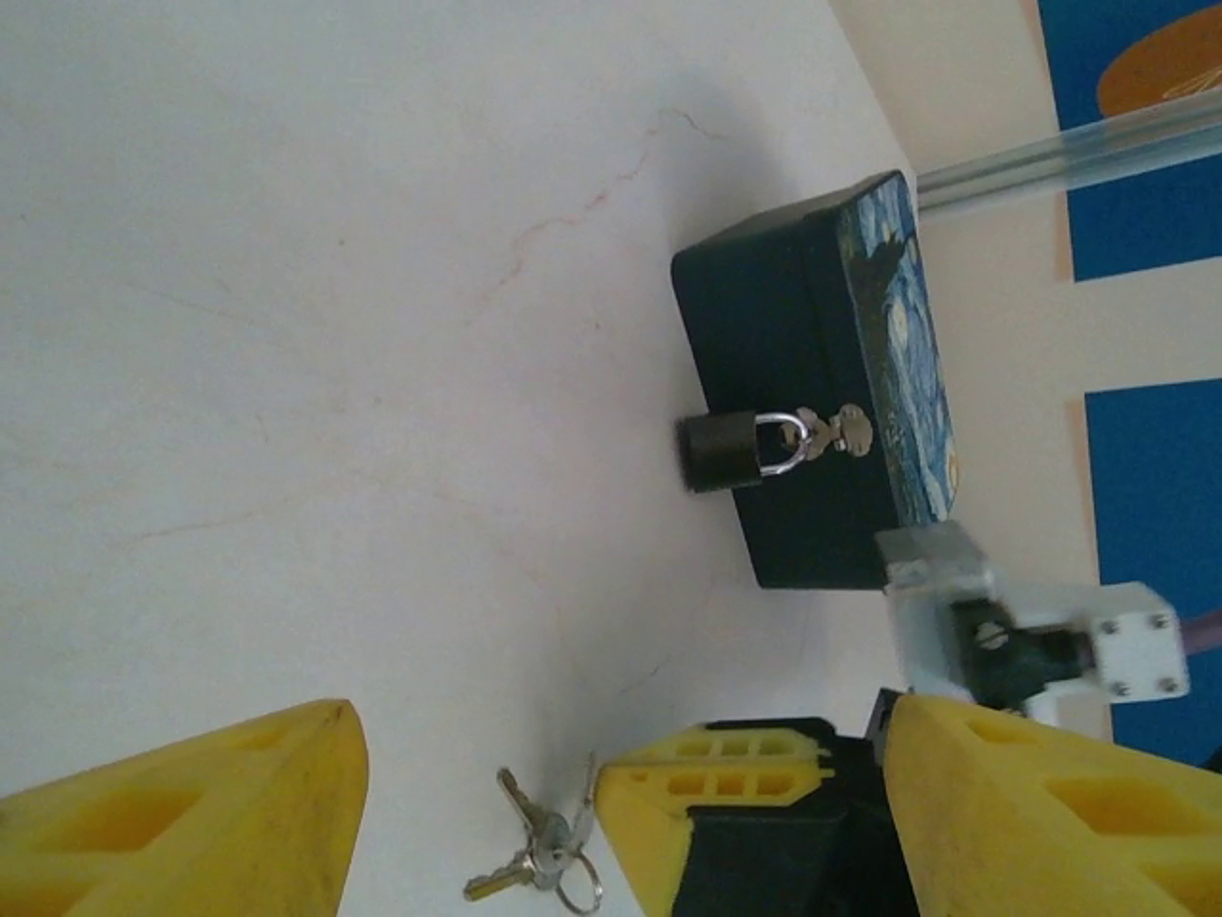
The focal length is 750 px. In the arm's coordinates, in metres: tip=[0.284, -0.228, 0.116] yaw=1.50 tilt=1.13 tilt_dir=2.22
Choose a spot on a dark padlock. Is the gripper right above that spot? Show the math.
Dark padlock: pixel (718, 444)
Spot straight below the gripper: (194, 689)
Error right in the image ≈ 0.192 m
Error up in the image ≈ 0.079 m
Image right, in the arm's axes = (cos(yaw), sin(yaw)) = (cos(1.50), sin(1.50)) = (0.071, 0.997)
Image up, in the arm's axes = (-sin(yaw), cos(yaw)) = (-0.997, 0.071)
Move = error right × image right + error up × image up = 0.192 × (0.071, 0.997) + 0.079 × (-0.997, 0.071) = (-0.065, 0.197) m
Target = tip + move = (0.284, -0.228) + (-0.065, 0.197) = (0.219, -0.031) m
Distance to move = √((-0.065)² + 0.197²) = 0.207 m
Lined up (within 0.02 m)? 0.207 ≥ 0.02, so no
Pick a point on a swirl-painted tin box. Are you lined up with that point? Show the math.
Swirl-painted tin box: pixel (804, 300)
Spot straight below the gripper: (194, 689)
Error right in the image ≈ 0.190 m
Error up in the image ≈ 0.131 m
Image right, in the arm's axes = (cos(yaw), sin(yaw)) = (cos(1.50), sin(1.50)) = (0.071, 0.997)
Image up, in the arm's axes = (-sin(yaw), cos(yaw)) = (-0.997, 0.071)
Move = error right × image right + error up × image up = 0.190 × (0.071, 0.997) + 0.131 × (-0.997, 0.071) = (-0.117, 0.199) m
Target = tip + move = (0.284, -0.228) + (-0.117, 0.199) = (0.167, -0.029) m
Distance to move = √((-0.117)² + 0.199²) = 0.231 m
Lined up (within 0.02 m)? 0.231 ≥ 0.02, so no
